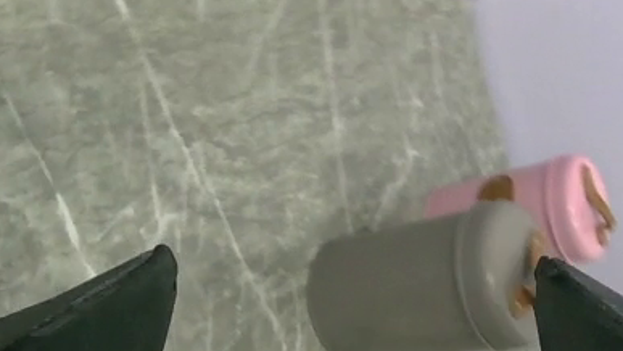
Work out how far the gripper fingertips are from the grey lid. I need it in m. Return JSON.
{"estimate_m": 0.295}

